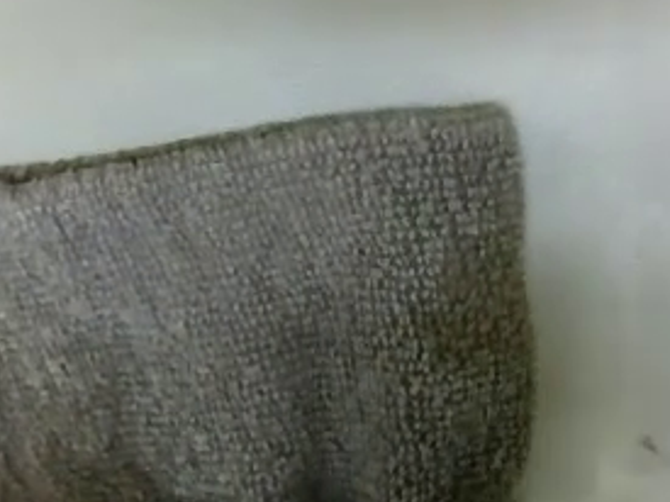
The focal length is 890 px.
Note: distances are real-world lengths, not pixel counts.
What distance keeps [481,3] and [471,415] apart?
6.3 cm

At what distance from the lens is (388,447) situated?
13.6cm

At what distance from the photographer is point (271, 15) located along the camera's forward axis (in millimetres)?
135

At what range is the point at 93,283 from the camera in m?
0.137

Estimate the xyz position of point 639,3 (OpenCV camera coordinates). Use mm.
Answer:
(48, -38, 131)

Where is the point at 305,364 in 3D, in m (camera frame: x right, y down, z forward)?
(-0.004, 0.017, 0.136)

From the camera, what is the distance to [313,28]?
0.443 ft

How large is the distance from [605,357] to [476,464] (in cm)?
2.7

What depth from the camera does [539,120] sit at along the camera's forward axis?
0.135m

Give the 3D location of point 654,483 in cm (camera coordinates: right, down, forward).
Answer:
(5.6, 3.8, 14.4)

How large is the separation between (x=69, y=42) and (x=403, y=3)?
0.054 meters

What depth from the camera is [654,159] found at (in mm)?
135

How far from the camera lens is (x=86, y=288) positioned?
0.449 feet

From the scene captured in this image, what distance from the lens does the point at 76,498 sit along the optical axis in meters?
0.144

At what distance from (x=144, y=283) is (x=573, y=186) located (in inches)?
2.71

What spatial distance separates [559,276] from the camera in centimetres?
13.9

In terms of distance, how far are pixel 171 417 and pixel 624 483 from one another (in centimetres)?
7.7
